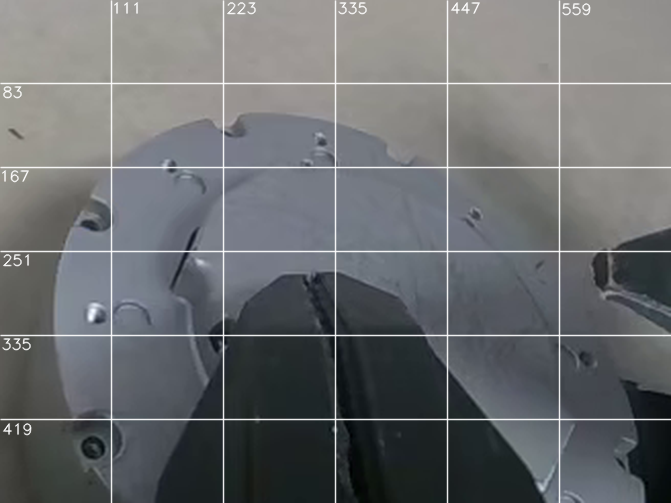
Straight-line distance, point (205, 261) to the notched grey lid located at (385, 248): 0.03 metres.
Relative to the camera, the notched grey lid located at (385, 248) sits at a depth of 0.14 metres.
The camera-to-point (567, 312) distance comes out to 0.15 metres.
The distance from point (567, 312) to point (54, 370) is 0.09 metres.
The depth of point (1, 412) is 0.12 metres.
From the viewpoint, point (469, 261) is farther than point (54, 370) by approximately 0.04 metres.
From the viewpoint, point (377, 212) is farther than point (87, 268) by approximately 0.03 metres.
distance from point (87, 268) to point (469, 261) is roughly 0.07 metres
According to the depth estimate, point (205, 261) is 0.12 metres from the camera.
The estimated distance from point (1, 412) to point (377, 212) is 0.07 metres.
